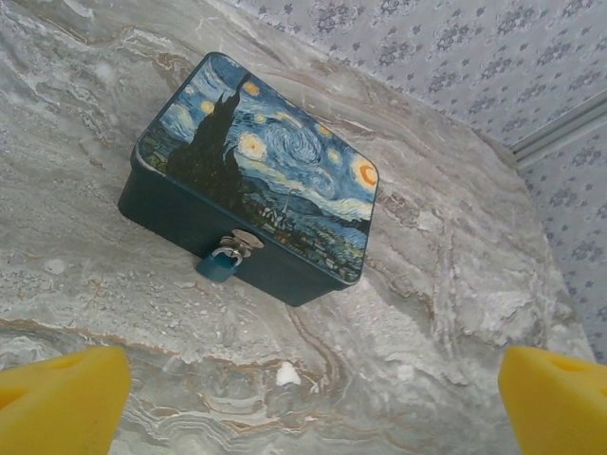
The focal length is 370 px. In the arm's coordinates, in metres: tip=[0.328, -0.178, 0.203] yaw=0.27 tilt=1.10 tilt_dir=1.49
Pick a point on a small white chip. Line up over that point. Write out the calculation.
Small white chip: pixel (286, 376)
Spot straight below the gripper: (140, 416)
Offset right in the picture ≈ 0.102 m
Offset up in the picture ≈ 0.034 m
Picture right, in the arm's axes = (cos(yaw), sin(yaw)) = (cos(0.27), sin(0.27)) = (0.964, 0.267)
Picture up, in the arm's axes = (-sin(yaw), cos(yaw)) = (-0.267, 0.964)
Move = offset right × picture right + offset up × picture up = 0.102 × (0.964, 0.267) + 0.034 × (-0.267, 0.964) = (0.089, 0.060) m
Goal = tip + move = (0.328, -0.178) + (0.089, 0.060) = (0.417, -0.118) m
Distance to move = √(0.089² + 0.060²) = 0.107 m
Lined up before moving (within 0.02 m)? 0.107 ≥ 0.02, so no
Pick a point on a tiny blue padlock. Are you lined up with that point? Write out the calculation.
Tiny blue padlock: pixel (219, 264)
Spot straight below the gripper: (140, 416)
Offset right in the picture ≈ 0.027 m
Offset up in the picture ≈ 0.100 m
Picture right, in the arm's axes = (cos(yaw), sin(yaw)) = (cos(0.27), sin(0.27)) = (0.964, 0.267)
Picture up, in the arm's axes = (-sin(yaw), cos(yaw)) = (-0.267, 0.964)
Move = offset right × picture right + offset up × picture up = 0.027 × (0.964, 0.267) + 0.100 × (-0.267, 0.964) = (-0.001, 0.104) m
Goal = tip + move = (0.328, -0.178) + (-0.001, 0.104) = (0.327, -0.074) m
Distance to move = √((-0.001)² + 0.104²) = 0.104 m
Lined up (within 0.02 m)? 0.104 ≥ 0.02, so no
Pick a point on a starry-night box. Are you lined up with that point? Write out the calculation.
Starry-night box: pixel (257, 174)
Spot straight below the gripper: (140, 416)
Offset right in the picture ≈ 0.026 m
Offset up in the picture ≈ 0.146 m
Picture right, in the arm's axes = (cos(yaw), sin(yaw)) = (cos(0.27), sin(0.27)) = (0.964, 0.267)
Picture up, in the arm's axes = (-sin(yaw), cos(yaw)) = (-0.267, 0.964)
Move = offset right × picture right + offset up × picture up = 0.026 × (0.964, 0.267) + 0.146 × (-0.267, 0.964) = (-0.014, 0.148) m
Goal = tip + move = (0.328, -0.178) + (-0.014, 0.148) = (0.314, -0.030) m
Distance to move = √((-0.014)² + 0.148²) = 0.149 m
Lined up (within 0.02 m)? 0.149 ≥ 0.02, so no
